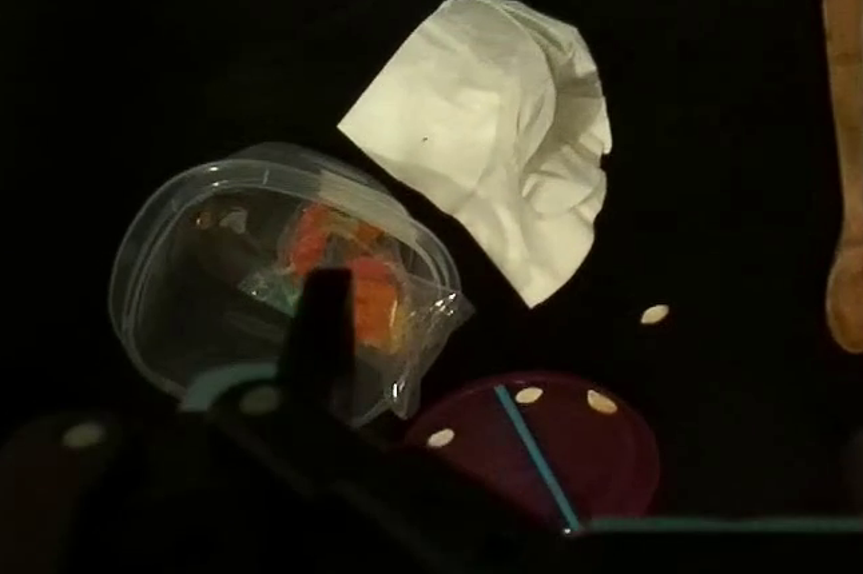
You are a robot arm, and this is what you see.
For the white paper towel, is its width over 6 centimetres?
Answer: Yes.
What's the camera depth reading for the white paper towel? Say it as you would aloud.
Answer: Fifty-four centimetres.
